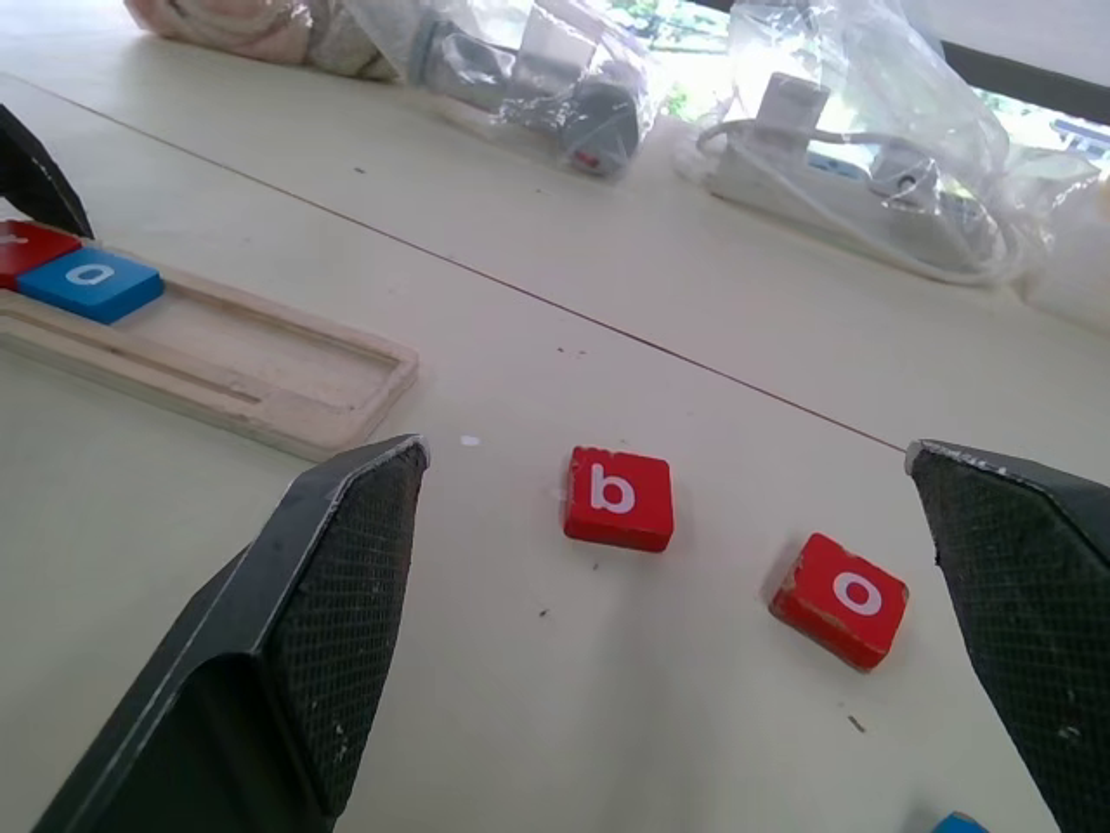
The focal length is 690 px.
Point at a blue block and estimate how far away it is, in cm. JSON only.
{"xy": [94, 285], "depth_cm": 21.4}
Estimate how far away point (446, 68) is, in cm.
39.2
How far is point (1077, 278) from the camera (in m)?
0.40
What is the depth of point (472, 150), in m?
0.39
